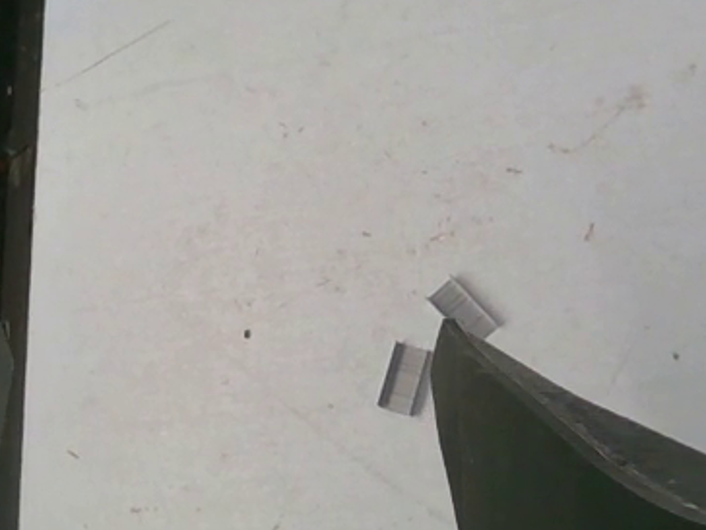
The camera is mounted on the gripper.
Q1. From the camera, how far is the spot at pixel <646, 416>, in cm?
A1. 30.8 cm

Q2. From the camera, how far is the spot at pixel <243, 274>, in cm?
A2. 35.4 cm

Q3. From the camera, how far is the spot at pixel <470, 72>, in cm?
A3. 36.0 cm

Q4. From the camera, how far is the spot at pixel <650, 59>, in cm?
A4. 34.6 cm

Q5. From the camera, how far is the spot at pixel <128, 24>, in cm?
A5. 40.6 cm

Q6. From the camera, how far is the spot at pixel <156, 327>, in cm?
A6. 35.5 cm

